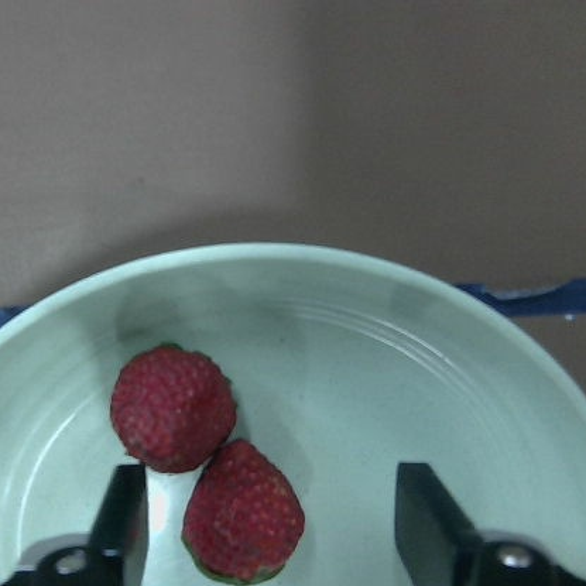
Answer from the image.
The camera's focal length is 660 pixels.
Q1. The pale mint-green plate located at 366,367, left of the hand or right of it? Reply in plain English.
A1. right

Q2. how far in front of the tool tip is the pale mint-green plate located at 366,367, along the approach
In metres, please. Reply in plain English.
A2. Estimated 0.034 m.

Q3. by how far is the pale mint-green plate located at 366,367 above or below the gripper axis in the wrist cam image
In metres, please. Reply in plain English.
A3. 0.023 m up in the wrist view.

